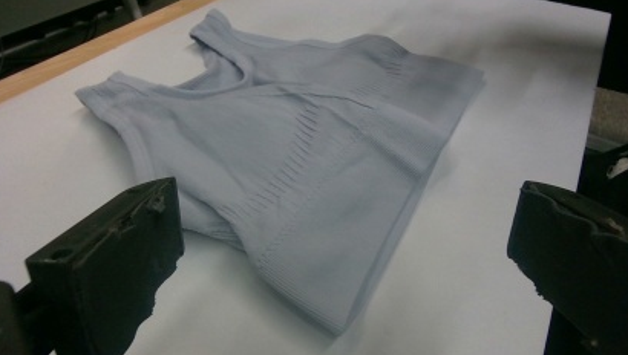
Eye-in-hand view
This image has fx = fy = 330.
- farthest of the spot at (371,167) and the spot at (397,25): The spot at (397,25).
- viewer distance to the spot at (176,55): 397 mm.
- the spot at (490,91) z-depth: 328 mm.
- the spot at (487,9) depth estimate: 451 mm.
